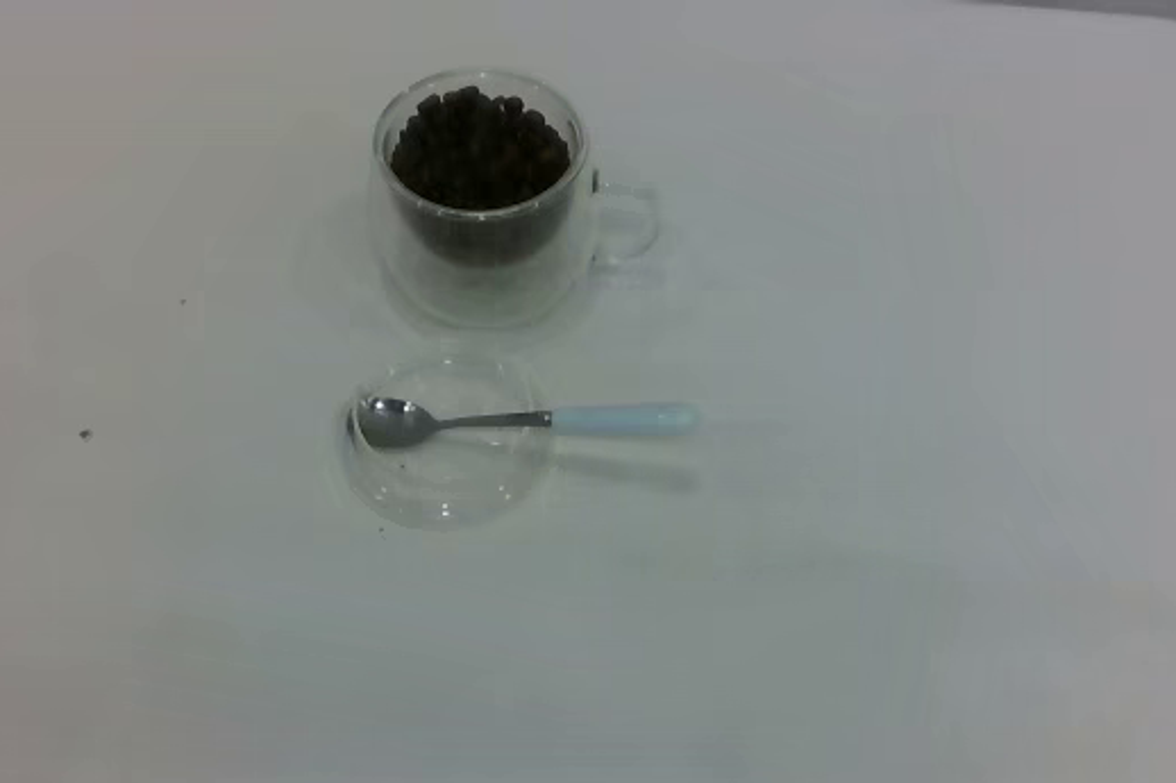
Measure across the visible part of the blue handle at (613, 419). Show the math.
Physical size ≈ 6.1 cm
Endpoints: (552, 419), (698, 419)
Apparent size = 698 - 552 = 146 px
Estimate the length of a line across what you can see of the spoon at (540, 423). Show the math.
Physical size ≈ 14.2 cm
Endpoints: (355, 423), (695, 423)
Apparent size = 695 - 355 = 340 px
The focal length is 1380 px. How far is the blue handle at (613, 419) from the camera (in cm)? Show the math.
Distance = focal length · physical size / apparent size = 1380 · 6.1 / 146 = 57.7 cm
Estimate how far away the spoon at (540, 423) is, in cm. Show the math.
Distance = focal length · physical size / apparent size = 1380 · 14.2 / 340 = 57.6 cm
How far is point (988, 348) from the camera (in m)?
0.60
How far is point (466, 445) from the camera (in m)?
0.57
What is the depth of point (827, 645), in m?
0.53
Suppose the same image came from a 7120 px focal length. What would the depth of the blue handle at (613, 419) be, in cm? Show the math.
Distance = focal length · physical size / apparent size = 7120 · 6.1 / 146 = 297.5 cm
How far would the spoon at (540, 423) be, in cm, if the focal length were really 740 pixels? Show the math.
Distance = focal length · physical size / apparent size = 740 · 14.2 / 340 = 30.9 cm
